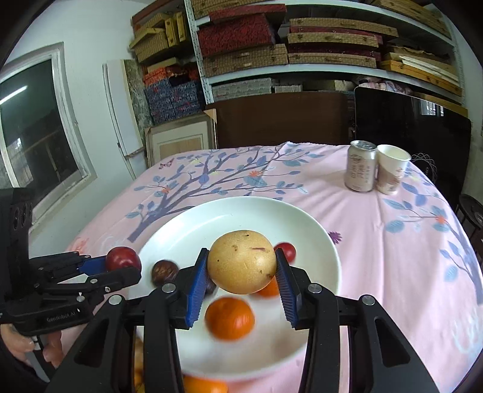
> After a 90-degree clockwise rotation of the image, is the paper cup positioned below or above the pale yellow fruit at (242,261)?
below
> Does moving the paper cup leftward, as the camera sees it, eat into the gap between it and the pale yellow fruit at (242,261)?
yes
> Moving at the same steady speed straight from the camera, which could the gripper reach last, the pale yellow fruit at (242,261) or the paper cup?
the paper cup
